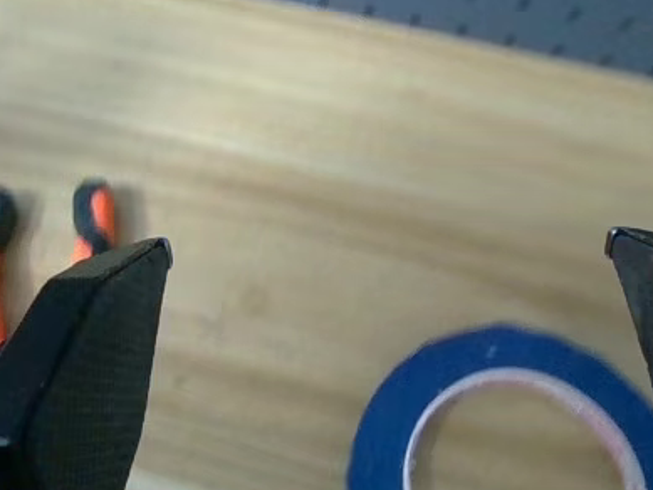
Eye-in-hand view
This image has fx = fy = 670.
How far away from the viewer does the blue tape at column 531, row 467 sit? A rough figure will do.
9 in
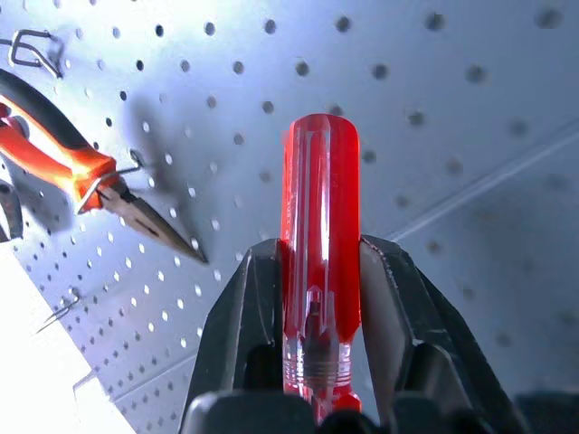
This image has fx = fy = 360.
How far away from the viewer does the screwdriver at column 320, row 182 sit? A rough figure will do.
4 in
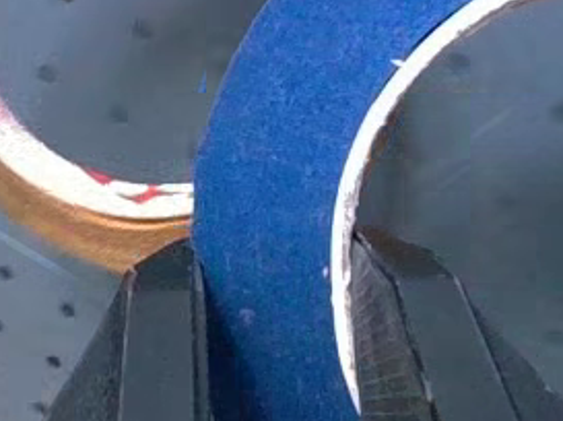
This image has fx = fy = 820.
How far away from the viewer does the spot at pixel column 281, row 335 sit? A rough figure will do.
4 in
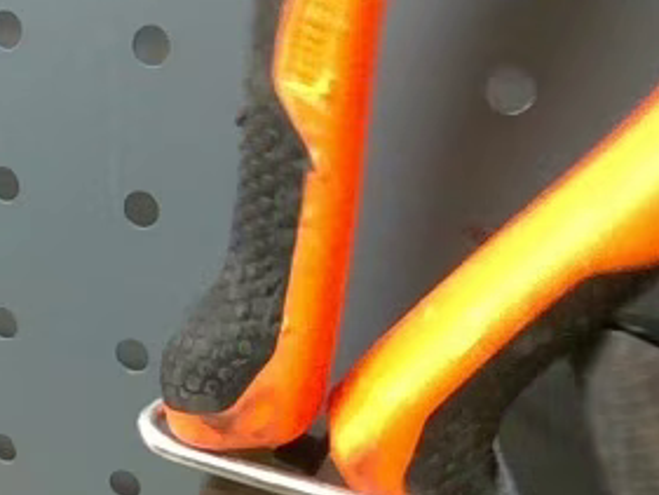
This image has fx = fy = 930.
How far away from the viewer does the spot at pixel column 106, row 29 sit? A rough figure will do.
5 in
